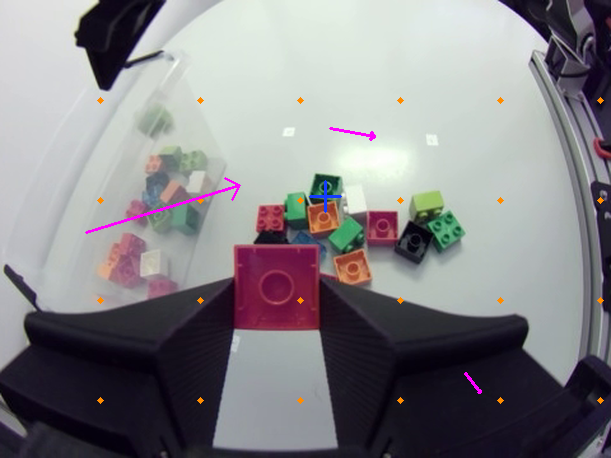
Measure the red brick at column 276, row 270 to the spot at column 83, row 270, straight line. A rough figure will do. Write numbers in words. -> Sixteen centimetres.
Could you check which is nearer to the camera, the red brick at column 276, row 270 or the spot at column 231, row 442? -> The red brick at column 276, row 270.
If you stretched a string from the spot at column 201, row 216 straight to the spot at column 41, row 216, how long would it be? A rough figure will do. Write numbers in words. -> Twenty-three centimetres.
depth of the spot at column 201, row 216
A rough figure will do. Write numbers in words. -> Thirty-five centimetres.
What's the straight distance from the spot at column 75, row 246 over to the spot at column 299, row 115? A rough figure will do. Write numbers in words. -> Thirty-three centimetres.
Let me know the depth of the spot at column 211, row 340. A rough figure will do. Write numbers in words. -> Seven centimetres.
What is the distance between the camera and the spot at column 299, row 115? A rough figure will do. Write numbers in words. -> Thirty-nine centimetres.
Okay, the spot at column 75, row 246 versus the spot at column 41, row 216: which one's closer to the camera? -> The spot at column 75, row 246.
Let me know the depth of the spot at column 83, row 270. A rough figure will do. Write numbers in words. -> Sixteen centimetres.
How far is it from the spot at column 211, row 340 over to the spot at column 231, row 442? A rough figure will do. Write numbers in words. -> Twenty-eight centimetres.
